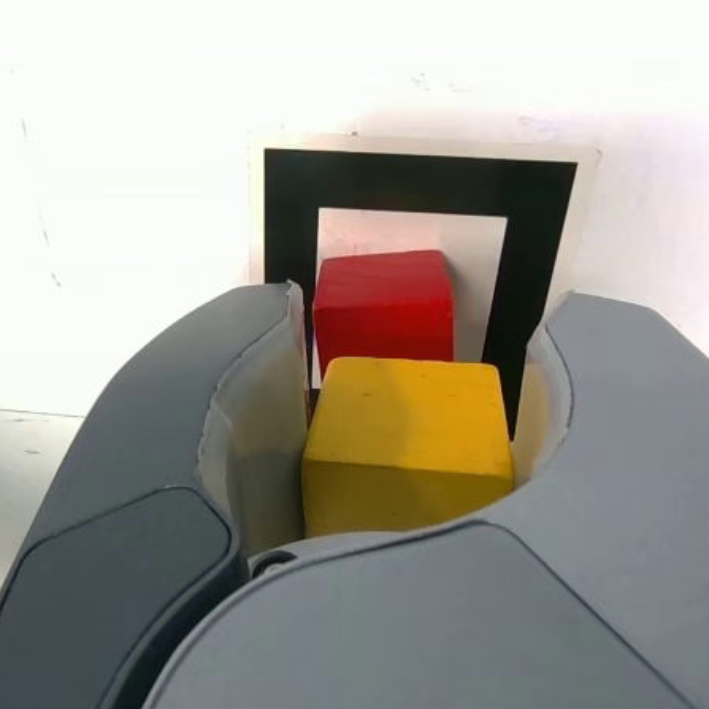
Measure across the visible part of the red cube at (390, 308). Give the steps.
Actual size ~ 4.0 cm
Edge pixels: (314, 317), (454, 302)
Size in pixels = sqrt((454 - 314)**2 + (317 - 302)**2) = 141 px
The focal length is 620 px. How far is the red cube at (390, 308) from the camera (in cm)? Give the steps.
Distance from the camera = focal length * actual size / size in pixels = 620 * 4.0 / 141 = 17.6 cm
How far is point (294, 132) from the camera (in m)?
0.191
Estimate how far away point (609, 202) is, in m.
0.192
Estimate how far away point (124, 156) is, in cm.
20.0
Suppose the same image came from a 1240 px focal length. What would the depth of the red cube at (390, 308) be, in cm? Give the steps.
Distance from the camera = focal length * actual size / size in pixels = 1240 * 4.0 / 141 = 35.2 cm
